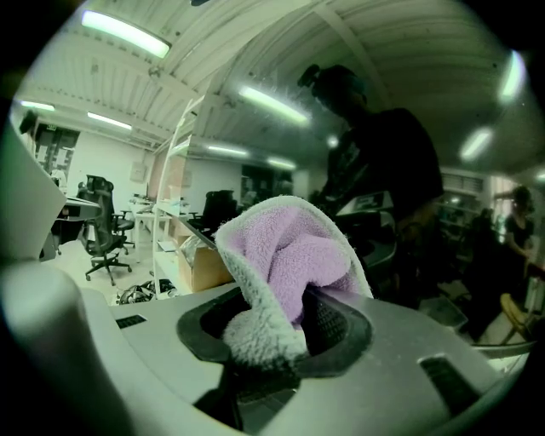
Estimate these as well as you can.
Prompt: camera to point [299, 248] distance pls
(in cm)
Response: 8.3 cm.

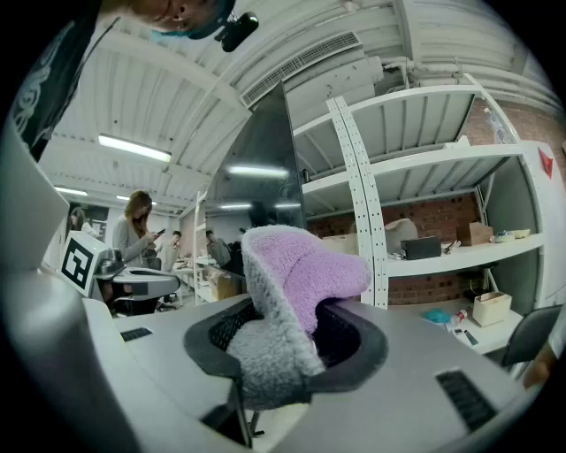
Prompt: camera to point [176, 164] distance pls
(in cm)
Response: 237.2 cm.

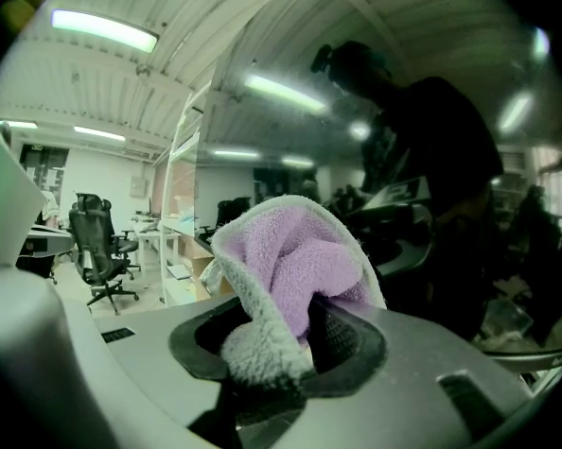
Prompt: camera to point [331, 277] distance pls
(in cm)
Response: 8.1 cm.

